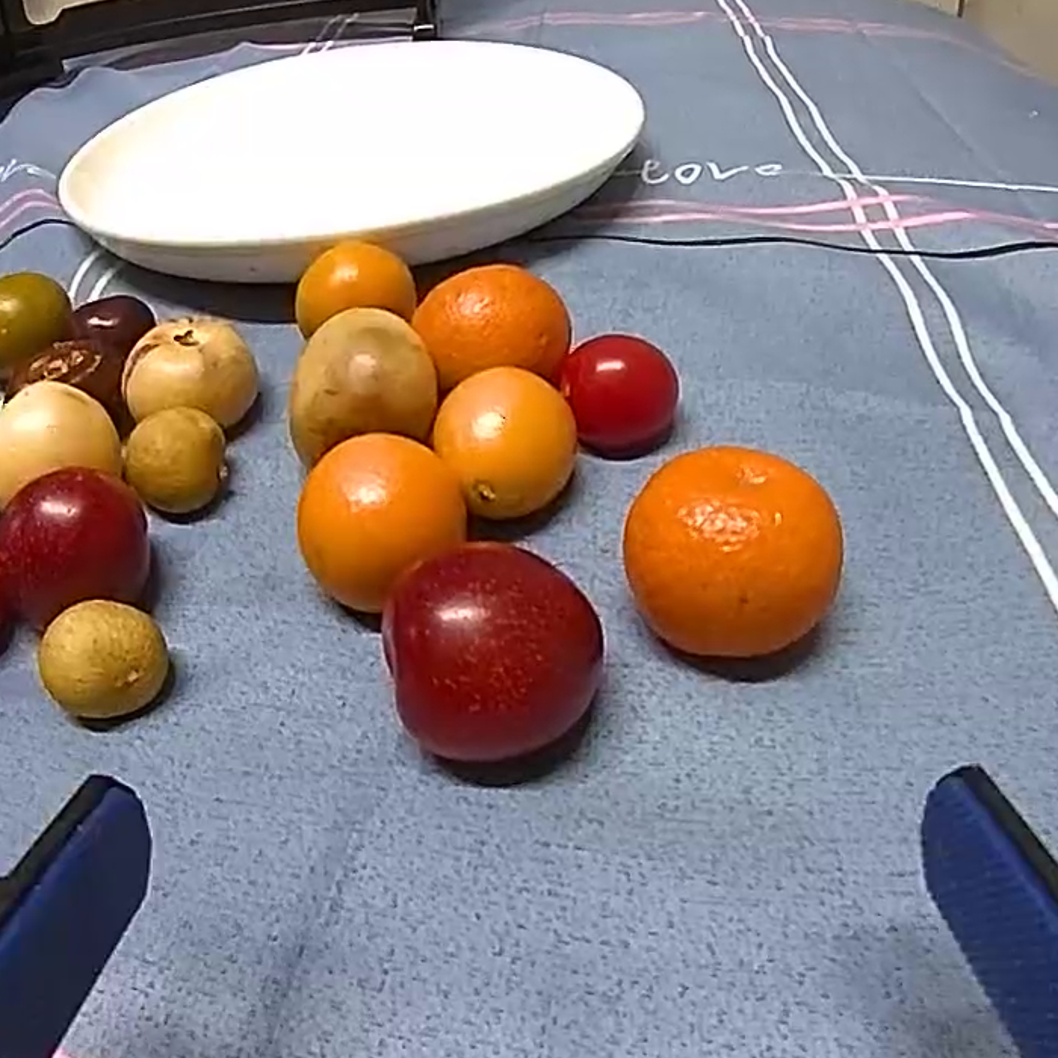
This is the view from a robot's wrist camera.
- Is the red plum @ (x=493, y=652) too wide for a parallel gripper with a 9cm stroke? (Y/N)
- N
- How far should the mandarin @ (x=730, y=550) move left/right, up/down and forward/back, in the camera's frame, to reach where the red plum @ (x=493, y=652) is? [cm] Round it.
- 4cm to the left, then 2cm down, then 2cm back
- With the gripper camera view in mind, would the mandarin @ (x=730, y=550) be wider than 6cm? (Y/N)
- N
